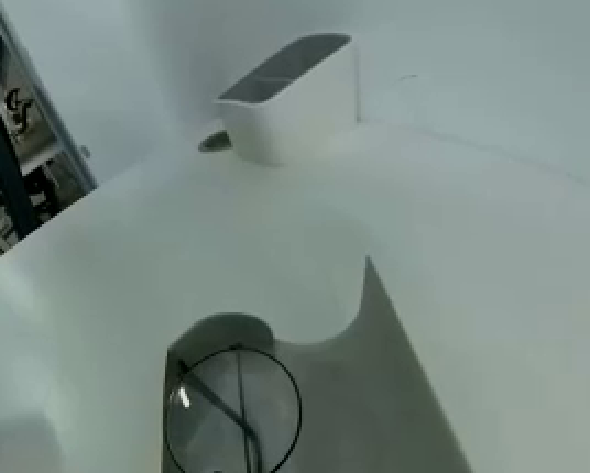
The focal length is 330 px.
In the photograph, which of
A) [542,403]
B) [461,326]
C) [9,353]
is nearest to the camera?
[542,403]

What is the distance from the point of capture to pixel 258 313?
17.7 cm

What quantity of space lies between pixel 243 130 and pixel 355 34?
0.135 m

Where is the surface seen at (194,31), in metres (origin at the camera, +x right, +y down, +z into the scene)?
(-0.135, -0.303, 0.462)

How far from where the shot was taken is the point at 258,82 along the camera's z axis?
0.334 m

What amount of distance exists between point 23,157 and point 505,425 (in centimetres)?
140.4

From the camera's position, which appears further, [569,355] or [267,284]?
[267,284]

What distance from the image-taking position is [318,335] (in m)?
0.159

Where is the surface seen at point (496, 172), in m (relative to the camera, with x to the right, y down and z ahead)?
(0.150, -0.054, 0.242)

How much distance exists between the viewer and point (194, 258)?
229 millimetres

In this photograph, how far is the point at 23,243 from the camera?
317 millimetres

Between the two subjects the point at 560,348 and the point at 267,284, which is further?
the point at 267,284

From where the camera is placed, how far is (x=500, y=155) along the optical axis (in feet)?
0.852

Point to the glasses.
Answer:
(234, 410)

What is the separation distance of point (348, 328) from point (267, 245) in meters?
0.088

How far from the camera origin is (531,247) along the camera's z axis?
179 mm

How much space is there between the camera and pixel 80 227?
31.0 centimetres

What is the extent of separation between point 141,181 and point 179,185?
6.7cm
